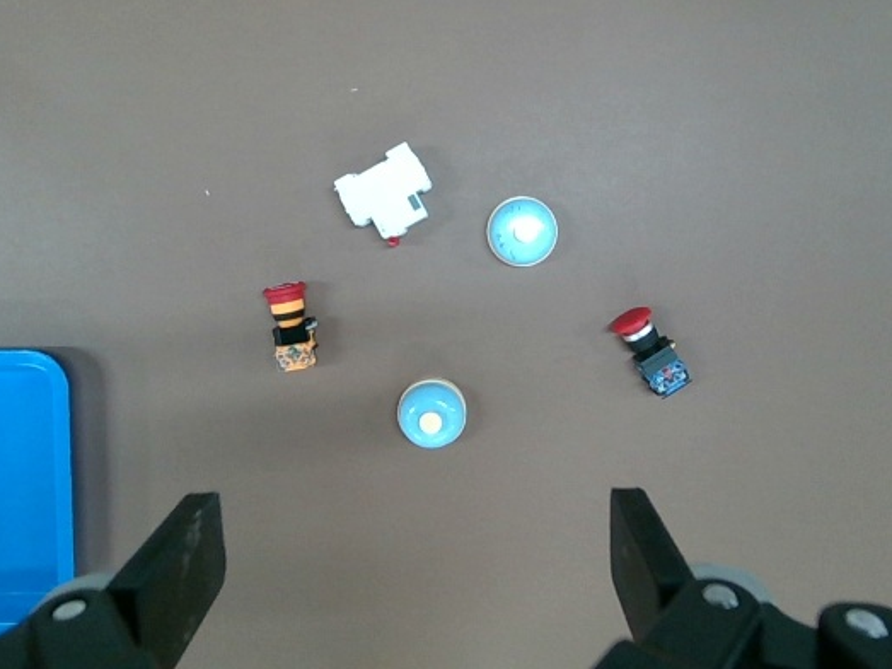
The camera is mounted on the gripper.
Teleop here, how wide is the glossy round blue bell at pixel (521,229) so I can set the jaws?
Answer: 62 millimeters
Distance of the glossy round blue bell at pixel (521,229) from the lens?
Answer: 576 millimeters
